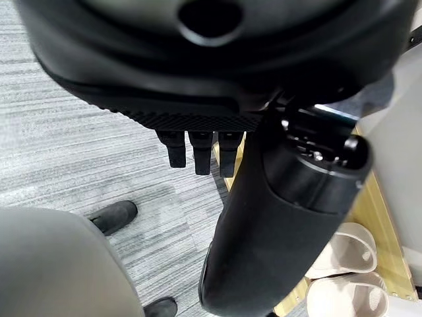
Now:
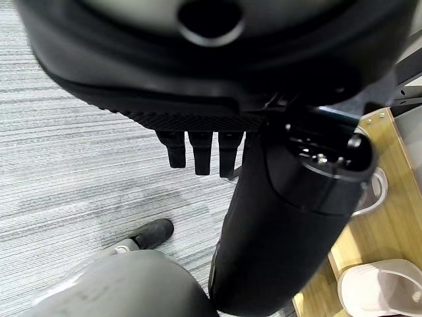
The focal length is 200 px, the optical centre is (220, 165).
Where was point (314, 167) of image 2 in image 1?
on the gripper
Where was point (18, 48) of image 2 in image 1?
out of view
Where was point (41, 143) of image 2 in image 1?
out of view
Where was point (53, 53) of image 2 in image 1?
on the gripper
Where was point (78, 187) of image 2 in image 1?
[25, 171]
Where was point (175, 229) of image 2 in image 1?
[139, 211]
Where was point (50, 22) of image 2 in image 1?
on the gripper
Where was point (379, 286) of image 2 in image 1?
[331, 248]
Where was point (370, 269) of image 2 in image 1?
hidden
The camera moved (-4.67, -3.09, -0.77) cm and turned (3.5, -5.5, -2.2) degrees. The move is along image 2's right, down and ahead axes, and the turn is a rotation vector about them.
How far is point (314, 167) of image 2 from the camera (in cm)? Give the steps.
Same point in image 1: it moves with the camera, so can't triangulate
Depth by eye ~ 4.8 cm
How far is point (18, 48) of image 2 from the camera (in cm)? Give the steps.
Same point in image 1: out of view, so can't triangulate
Depth by eye ~ 50.7 cm
